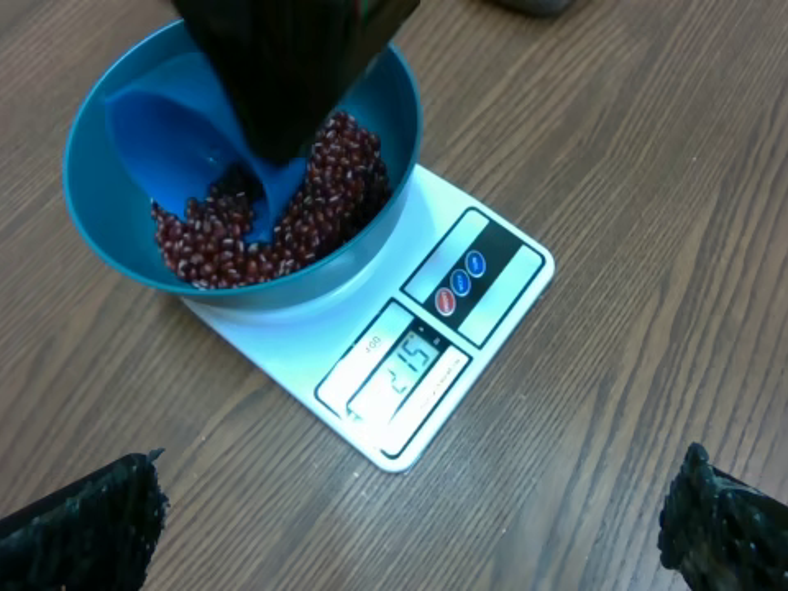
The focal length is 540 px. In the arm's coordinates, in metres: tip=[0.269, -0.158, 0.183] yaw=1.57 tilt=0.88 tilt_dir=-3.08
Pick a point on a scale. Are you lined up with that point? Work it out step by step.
Scale: pixel (378, 352)
Spot straight below the gripper: (446, 517)
Offset right in the picture: about -0.034 m
Offset up in the picture: about 0.081 m
Picture right, in the arm's axes = (cos(yaw), sin(yaw)) = (cos(1.57), sin(1.57)) = (0.001, 1.000)
Picture up, in the arm's axes = (-sin(yaw), cos(yaw)) = (-1.000, 0.001)
Move = offset right * picture right + offset up * picture up = -0.034 * (0.001, 1.000) + 0.081 * (-1.000, 0.001) = (-0.081, -0.034) m
New position = tip + move = (0.269, -0.158) + (-0.081, -0.034) = (0.188, -0.192) m
Distance to move = sqrt((-0.081)^2 + (-0.034)^2) = 0.088 m
Lined up (within 0.02 m)? 0.088 >= 0.02, so no
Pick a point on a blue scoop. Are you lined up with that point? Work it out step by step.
Blue scoop: pixel (174, 128)
Spot straight below the gripper: (446, 517)
Offset right in the picture: about -0.123 m
Offset up in the picture: about 0.166 m
Picture right, in the arm's axes = (cos(yaw), sin(yaw)) = (cos(1.57), sin(1.57)) = (0.001, 1.000)
Picture up, in the arm's axes = (-sin(yaw), cos(yaw)) = (-1.000, 0.001)
Move = offset right * picture right + offset up * picture up = -0.123 * (0.001, 1.000) + 0.166 * (-1.000, 0.001) = (-0.166, -0.123) m
New position = tip + move = (0.269, -0.158) + (-0.166, -0.123) = (0.103, -0.281) m
Distance to move = sqrt((-0.166)^2 + (-0.123)^2) = 0.207 m
Lined up (within 0.02 m)? 0.207 >= 0.02, so no
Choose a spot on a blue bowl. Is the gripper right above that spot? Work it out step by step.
Blue bowl: pixel (109, 202)
Spot straight below the gripper: (446, 517)
Offset right in the picture: about -0.160 m
Offset up in the picture: about 0.138 m
Picture right, in the arm's axes = (cos(yaw), sin(yaw)) = (cos(1.57), sin(1.57)) = (0.001, 1.000)
Picture up, in the arm's axes = (-sin(yaw), cos(yaw)) = (-1.000, 0.001)
Move = offset right * picture right + offset up * picture up = -0.160 * (0.001, 1.000) + 0.138 * (-1.000, 0.001) = (-0.138, -0.160) m
New position = tip + move = (0.269, -0.158) + (-0.138, -0.160) = (0.131, -0.318) m
Distance to move = sqrt((-0.138)^2 + (-0.160)^2) = 0.211 m
Lined up (within 0.02 m)? 0.211 >= 0.02, so no
